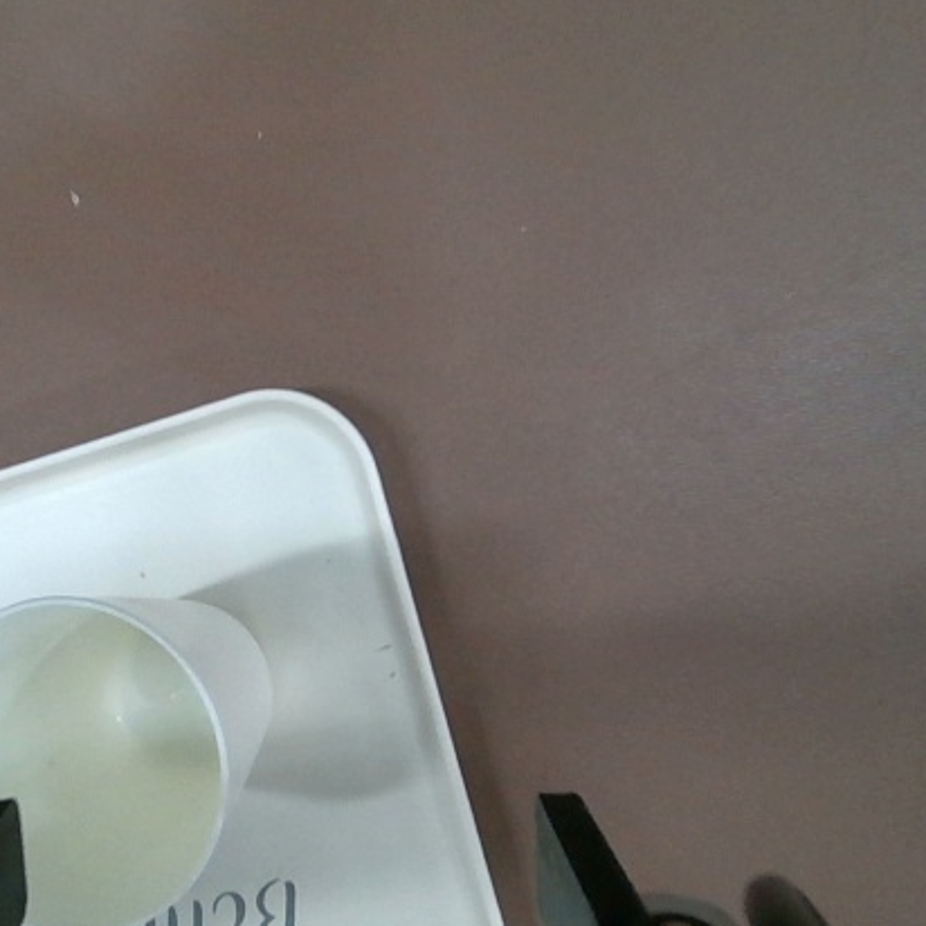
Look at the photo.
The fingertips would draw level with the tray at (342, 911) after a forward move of 9.4 centimeters.
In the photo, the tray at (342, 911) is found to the right of the gripper.
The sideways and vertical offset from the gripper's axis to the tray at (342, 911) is 1.4 centimeters right and 8.1 centimeters down.
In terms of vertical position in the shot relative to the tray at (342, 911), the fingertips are further up.
